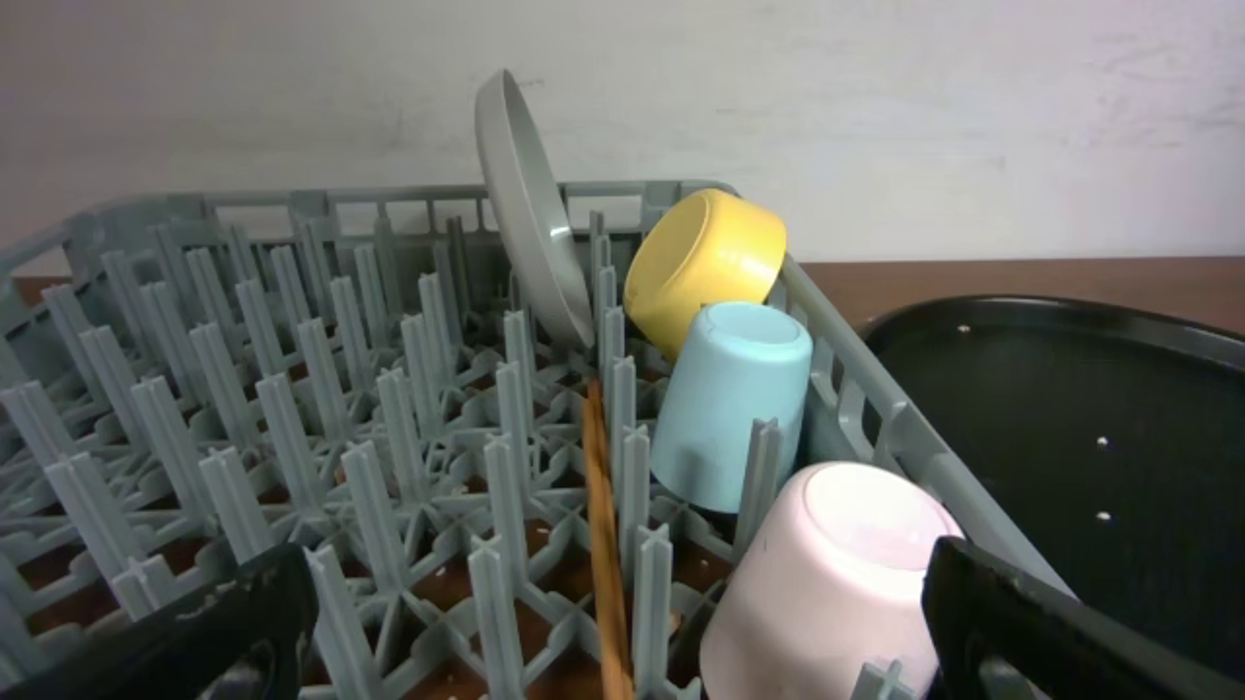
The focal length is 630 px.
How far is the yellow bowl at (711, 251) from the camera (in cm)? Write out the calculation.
Actual size: about 10.6 cm
Edges: (641, 329), (762, 208)
Apparent size = sqrt((762 - 641)^2 + (329 - 208)^2) = 171 px
Depth = focal length * actual size / apparent size = 630 * 10.6 / 171 = 39.1 cm
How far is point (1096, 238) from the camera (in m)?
0.64
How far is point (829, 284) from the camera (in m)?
0.59
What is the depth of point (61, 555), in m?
0.30
